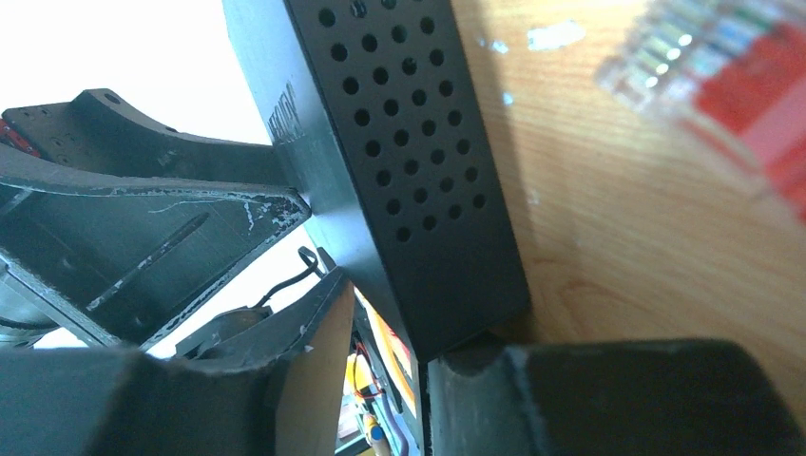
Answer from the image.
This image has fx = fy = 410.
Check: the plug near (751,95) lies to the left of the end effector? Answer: No.
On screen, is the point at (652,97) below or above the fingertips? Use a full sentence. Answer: In the photo, the point at (652,97) is above the fingertips.
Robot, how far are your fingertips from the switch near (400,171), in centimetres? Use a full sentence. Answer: From the fingertips, the distance to the switch near (400,171) comes to 8.7 centimetres.
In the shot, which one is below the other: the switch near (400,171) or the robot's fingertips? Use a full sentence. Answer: In the shot, the robot's fingertips are below the switch near (400,171).
